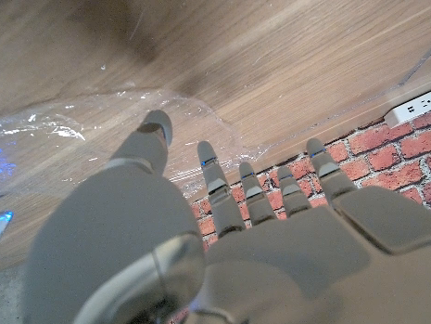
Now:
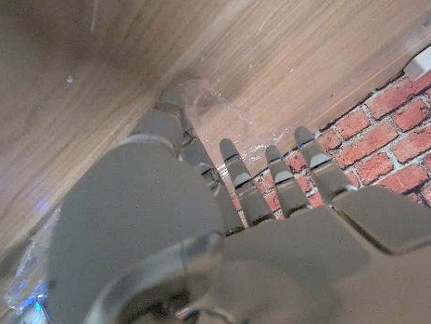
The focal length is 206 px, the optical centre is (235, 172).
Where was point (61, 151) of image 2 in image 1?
[77, 118]
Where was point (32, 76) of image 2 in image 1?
[78, 60]
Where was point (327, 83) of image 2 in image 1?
[312, 113]
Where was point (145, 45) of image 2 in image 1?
[165, 55]
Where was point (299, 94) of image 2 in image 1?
[286, 117]
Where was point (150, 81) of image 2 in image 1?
[163, 80]
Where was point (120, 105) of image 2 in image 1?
[135, 93]
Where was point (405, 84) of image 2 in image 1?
[383, 130]
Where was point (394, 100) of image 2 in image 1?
[372, 141]
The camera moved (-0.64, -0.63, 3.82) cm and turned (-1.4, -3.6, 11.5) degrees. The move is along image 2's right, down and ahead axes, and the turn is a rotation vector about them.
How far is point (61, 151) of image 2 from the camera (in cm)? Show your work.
Match in image 1: (77, 118)
Lens distortion: small, but non-square pixels can throw off triangulation
Depth by eye ≈ 14.8 cm
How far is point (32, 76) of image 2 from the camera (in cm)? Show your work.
Match in image 1: (78, 60)
Lens distortion: small, but non-square pixels can throw off triangulation
Depth by eye ≈ 9.9 cm
